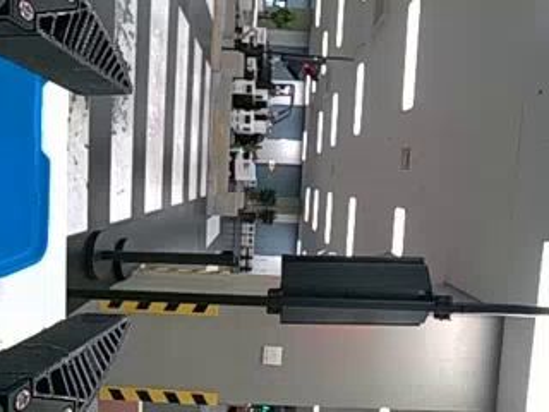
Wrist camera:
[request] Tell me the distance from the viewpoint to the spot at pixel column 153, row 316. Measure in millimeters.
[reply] That's 2425 mm.
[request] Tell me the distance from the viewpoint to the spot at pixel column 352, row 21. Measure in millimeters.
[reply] That's 7498 mm.
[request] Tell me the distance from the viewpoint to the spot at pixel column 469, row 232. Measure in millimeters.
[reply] That's 2969 mm.
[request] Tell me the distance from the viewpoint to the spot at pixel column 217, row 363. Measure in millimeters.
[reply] That's 2459 mm.
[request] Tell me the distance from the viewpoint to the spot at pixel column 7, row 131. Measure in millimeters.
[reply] That's 385 mm.
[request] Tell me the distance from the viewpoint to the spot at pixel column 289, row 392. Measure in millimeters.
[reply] That's 2488 mm.
